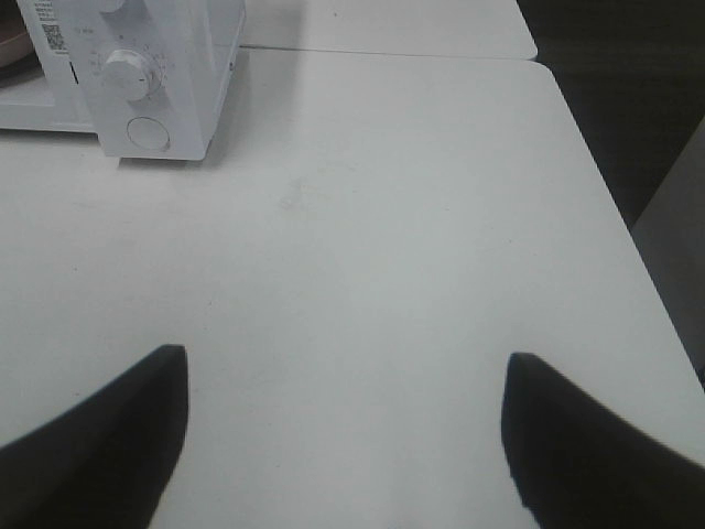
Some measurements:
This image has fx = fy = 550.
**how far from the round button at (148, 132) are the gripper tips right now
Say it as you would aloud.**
seventeen inches

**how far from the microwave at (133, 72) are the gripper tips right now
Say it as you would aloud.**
sixteen inches

